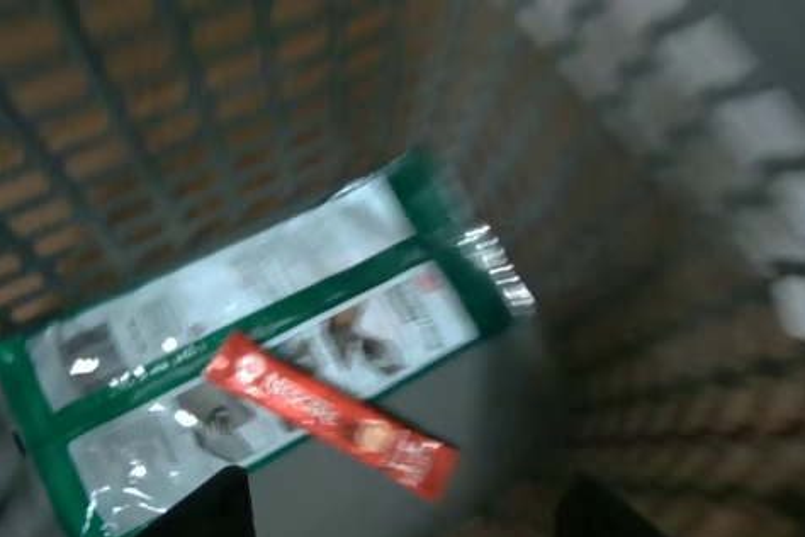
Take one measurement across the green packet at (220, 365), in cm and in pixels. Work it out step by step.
Physical span ≈ 31.1 cm
Endpoints: (34, 459), (474, 239)
Span in the image = √((474 − 34)² + (459 − 239)²) = 492 px
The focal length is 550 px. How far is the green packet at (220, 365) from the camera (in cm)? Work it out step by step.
Depth = focal length × physical span ÷ span in the image = 550 × 31.1 ÷ 492 = 34.8 cm
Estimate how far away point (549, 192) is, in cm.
32.1
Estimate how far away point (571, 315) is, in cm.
35.6
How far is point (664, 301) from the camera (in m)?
0.279
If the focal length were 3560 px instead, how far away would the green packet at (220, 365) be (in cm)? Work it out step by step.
Depth = focal length × physical span ÷ span in the image = 3560 × 31.1 ÷ 492 = 225.0 cm
